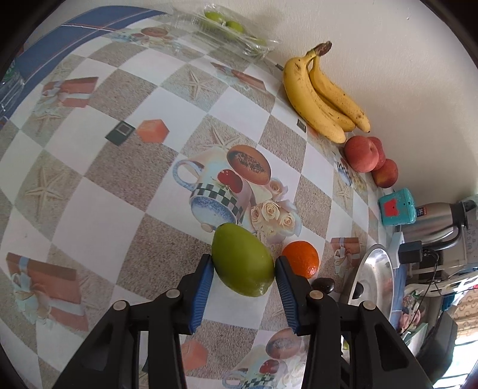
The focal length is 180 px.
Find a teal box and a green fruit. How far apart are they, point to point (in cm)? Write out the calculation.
Teal box: at (397, 206), depth ≈ 31.1 cm
Green fruit: at (243, 262), depth ≈ 10.5 cm
Difference in the image plane ≈ 35.9 cm
Depth difference = 31.1 - 10.5 = 20.6 cm
Straight-line distance = √(difference in the image plane² + depth difference²) = √(35.9² + 20.6²) = 41.4 cm
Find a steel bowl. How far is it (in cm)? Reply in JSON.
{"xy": [374, 272], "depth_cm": 28.1}
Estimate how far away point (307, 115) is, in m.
0.25
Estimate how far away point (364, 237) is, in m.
0.28
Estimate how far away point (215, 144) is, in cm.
17.4
